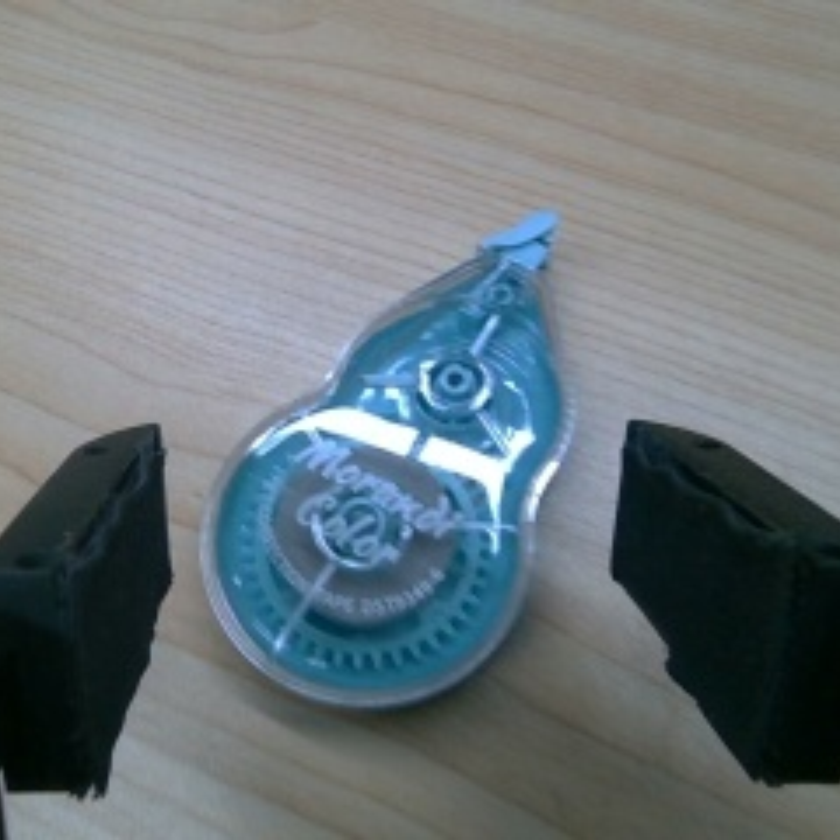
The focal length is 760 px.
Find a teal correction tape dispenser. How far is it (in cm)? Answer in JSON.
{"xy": [369, 533], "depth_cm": 11.6}
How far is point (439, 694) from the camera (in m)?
0.121
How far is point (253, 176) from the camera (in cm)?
16.6
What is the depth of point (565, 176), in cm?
15.8
